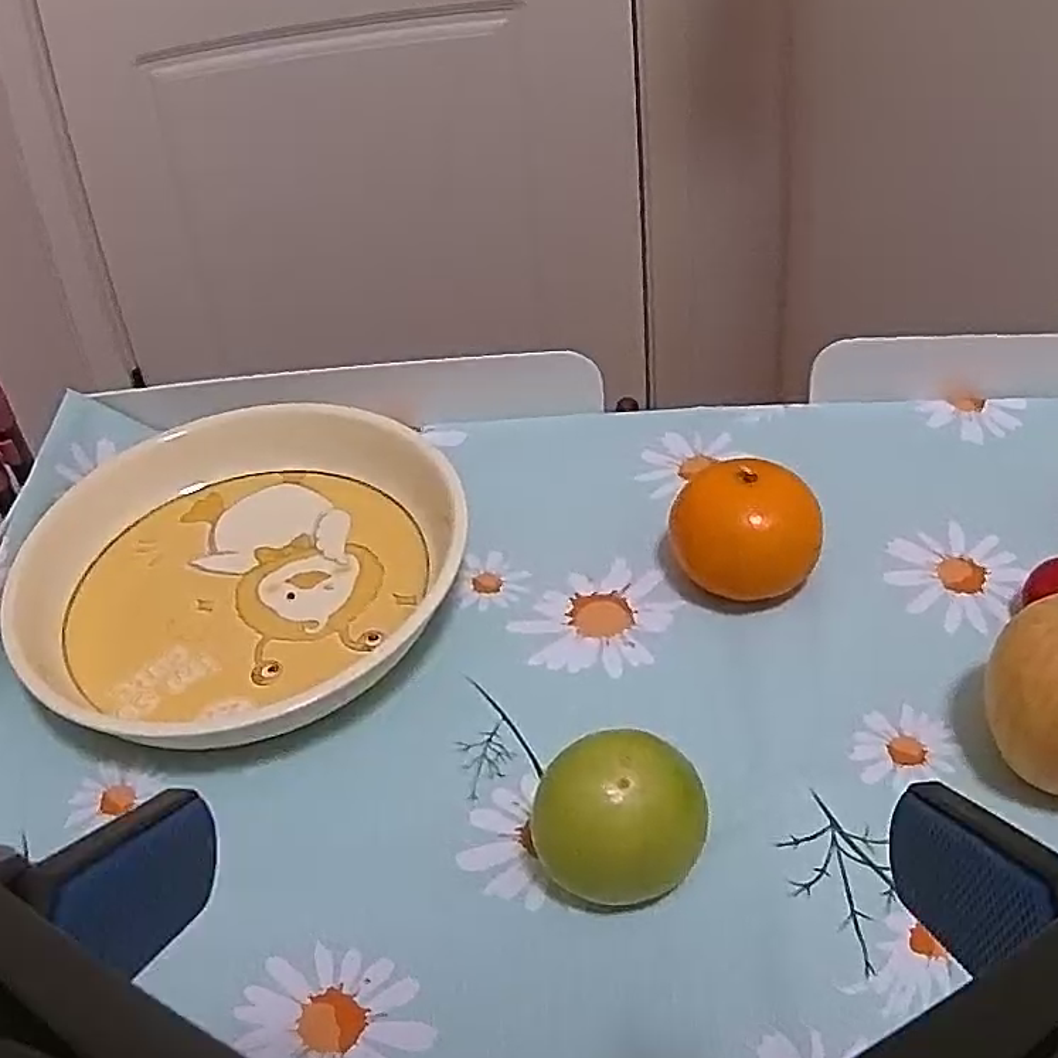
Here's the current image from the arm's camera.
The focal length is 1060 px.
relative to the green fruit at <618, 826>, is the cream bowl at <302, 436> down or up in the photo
up
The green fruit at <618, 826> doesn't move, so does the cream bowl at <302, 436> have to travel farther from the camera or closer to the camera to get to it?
closer
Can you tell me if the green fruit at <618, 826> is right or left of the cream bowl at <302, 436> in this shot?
right
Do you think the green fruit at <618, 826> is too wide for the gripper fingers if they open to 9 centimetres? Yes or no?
no
